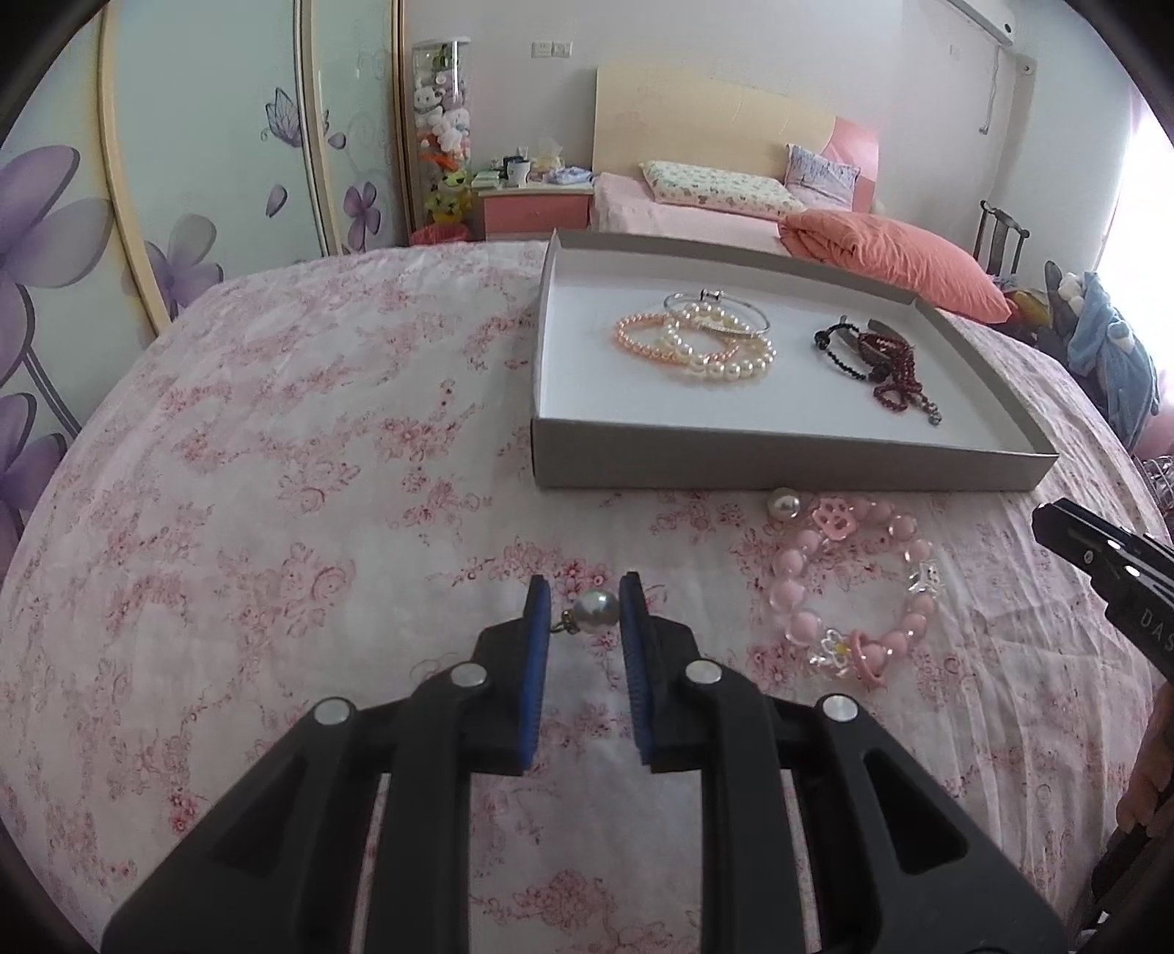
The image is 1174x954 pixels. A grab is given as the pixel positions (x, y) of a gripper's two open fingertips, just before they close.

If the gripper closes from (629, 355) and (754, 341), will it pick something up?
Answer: No

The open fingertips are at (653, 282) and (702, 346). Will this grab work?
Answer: No

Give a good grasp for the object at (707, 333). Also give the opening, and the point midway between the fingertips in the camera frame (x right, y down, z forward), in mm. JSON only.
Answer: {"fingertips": [[649, 311], [771, 379]], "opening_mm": 88, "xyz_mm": [70, -79, 245]}

